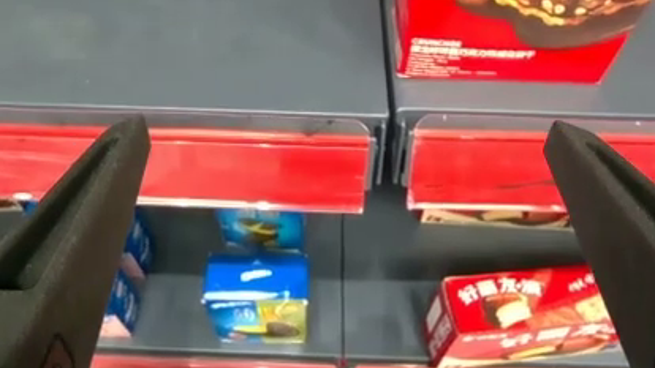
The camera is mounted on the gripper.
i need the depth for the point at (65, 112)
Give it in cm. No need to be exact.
The camera is 22 cm from the point at (65, 112).
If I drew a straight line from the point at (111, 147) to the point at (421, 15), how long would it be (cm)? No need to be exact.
15 cm
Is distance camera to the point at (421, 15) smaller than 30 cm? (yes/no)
Yes
